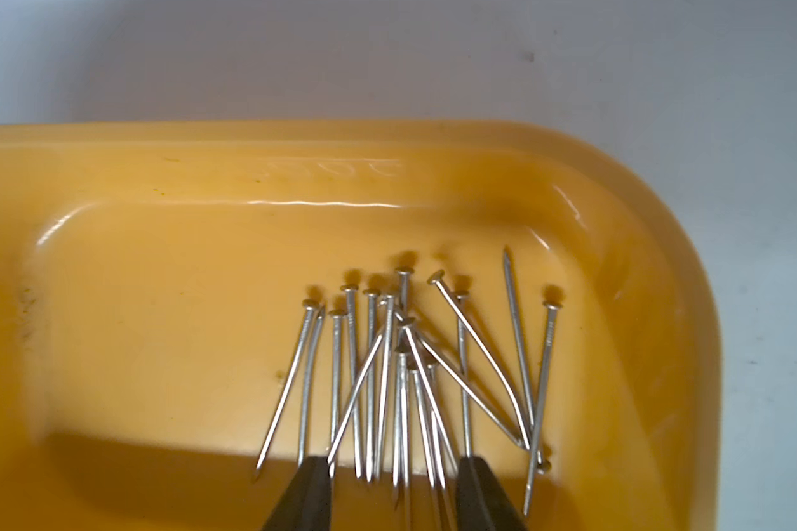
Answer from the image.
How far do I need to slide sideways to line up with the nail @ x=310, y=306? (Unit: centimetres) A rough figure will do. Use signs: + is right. -3
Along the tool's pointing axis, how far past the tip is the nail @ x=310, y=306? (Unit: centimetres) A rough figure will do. 7
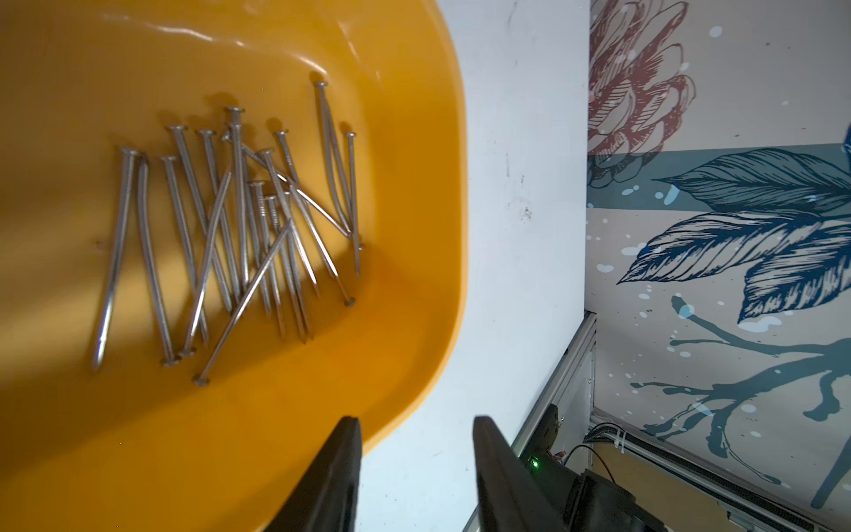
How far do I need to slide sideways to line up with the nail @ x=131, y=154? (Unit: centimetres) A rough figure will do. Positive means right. -10
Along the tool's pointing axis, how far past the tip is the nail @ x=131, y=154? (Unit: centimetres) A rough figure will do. 4
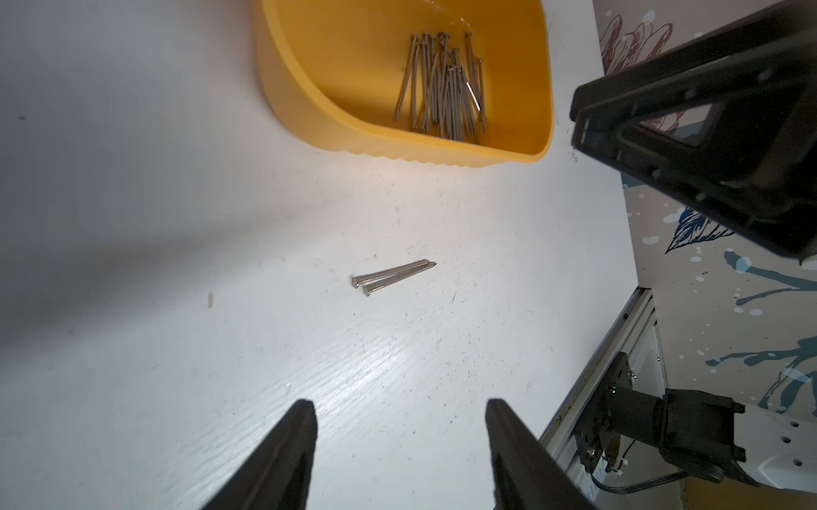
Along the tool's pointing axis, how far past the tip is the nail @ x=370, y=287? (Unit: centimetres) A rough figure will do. 12
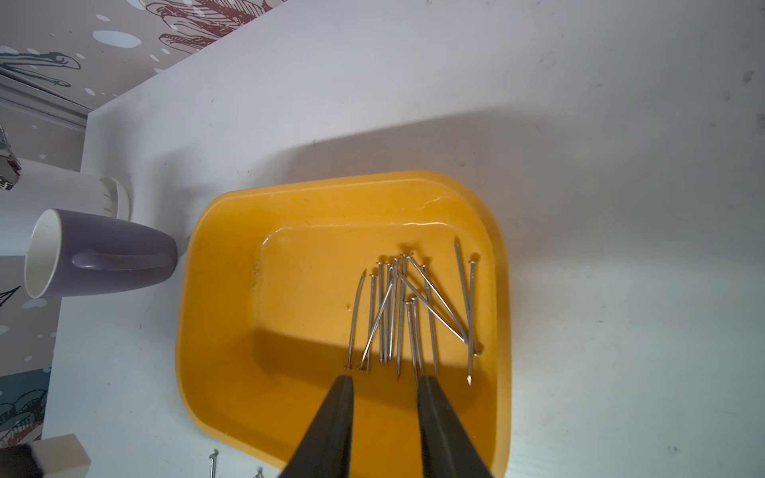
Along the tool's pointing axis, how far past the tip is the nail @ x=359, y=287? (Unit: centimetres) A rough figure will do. 12
